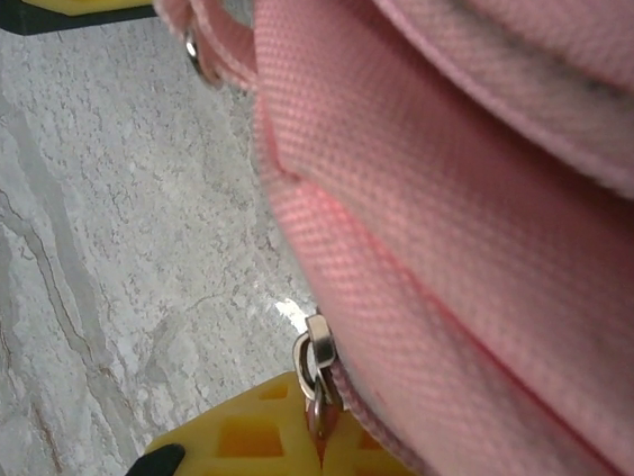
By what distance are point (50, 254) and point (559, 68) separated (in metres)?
0.175

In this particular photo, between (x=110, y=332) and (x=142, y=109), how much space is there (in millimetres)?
77

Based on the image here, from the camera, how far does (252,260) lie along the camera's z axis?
127mm

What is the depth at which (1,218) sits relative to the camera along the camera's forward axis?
182mm

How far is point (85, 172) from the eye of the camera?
159mm

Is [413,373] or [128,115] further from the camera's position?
[128,115]

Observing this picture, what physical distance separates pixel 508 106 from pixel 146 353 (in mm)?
129

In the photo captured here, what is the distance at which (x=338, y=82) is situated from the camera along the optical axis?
0.059 meters

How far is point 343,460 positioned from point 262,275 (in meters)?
0.067

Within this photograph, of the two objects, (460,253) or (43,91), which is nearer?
(460,253)

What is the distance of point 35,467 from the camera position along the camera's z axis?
0.168 metres

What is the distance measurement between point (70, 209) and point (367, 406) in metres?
0.140

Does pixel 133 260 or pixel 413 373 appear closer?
pixel 413 373

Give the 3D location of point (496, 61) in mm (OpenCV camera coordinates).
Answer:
(28, -27, 66)

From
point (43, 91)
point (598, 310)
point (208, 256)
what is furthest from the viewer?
point (43, 91)

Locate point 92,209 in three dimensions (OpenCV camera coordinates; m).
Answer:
(-0.081, -0.010, 0.157)

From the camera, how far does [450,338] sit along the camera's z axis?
56 millimetres

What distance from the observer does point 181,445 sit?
67mm

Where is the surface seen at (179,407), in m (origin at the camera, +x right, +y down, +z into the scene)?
(-0.043, 0.053, 0.138)

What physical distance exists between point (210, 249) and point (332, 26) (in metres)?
0.086

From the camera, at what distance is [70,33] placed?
16.4cm

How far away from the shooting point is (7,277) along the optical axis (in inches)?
7.03

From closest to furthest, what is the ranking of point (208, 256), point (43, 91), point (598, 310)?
point (598, 310) → point (208, 256) → point (43, 91)
